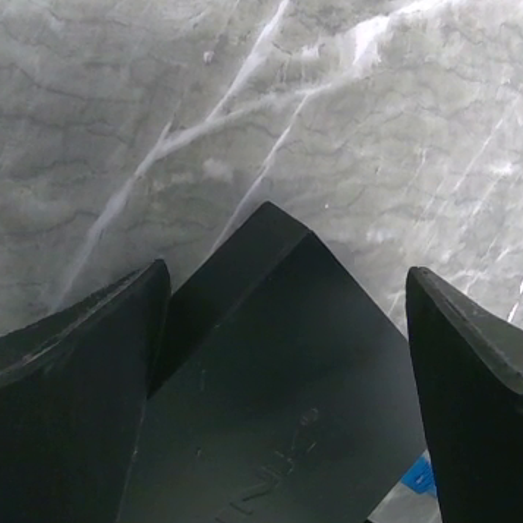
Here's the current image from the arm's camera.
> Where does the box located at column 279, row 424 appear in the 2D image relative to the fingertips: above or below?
below
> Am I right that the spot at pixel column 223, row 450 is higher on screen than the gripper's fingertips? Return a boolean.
false
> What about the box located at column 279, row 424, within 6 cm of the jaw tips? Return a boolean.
true
